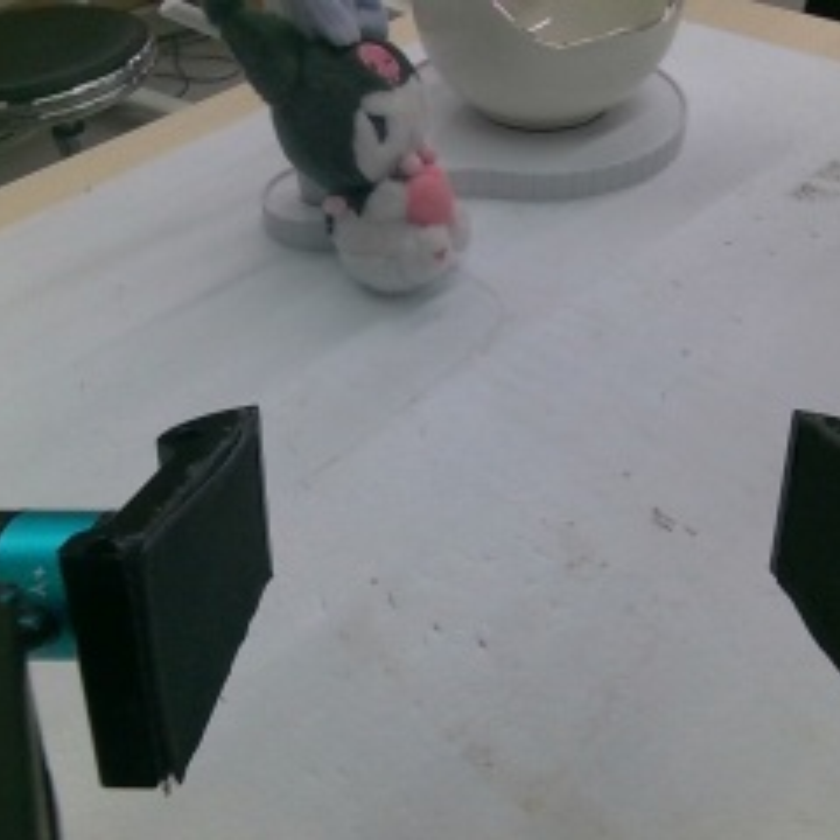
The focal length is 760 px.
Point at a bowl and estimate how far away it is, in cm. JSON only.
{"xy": [544, 61], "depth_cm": 34.8}
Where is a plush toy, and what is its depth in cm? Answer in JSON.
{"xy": [337, 82], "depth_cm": 27.5}
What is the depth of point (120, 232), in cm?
37.1
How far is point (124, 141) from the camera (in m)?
0.477
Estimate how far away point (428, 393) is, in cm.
29.1
